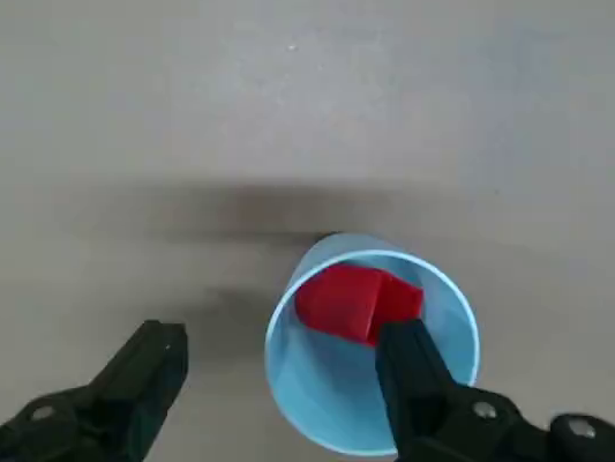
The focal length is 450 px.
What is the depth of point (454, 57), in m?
0.228
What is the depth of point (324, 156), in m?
0.231
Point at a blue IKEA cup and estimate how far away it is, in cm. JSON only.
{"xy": [339, 399], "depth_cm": 18.5}
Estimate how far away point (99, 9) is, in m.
0.217
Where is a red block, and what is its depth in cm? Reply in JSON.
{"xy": [357, 300], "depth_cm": 18.8}
